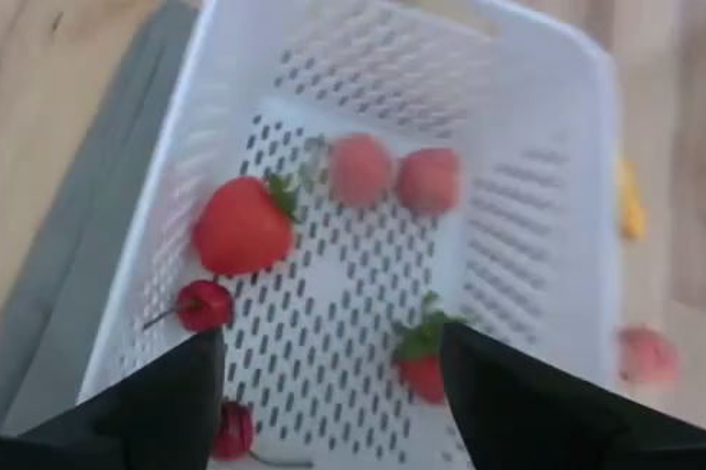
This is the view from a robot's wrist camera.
the strawberry @ (241,228) grip opening: 38 millimeters
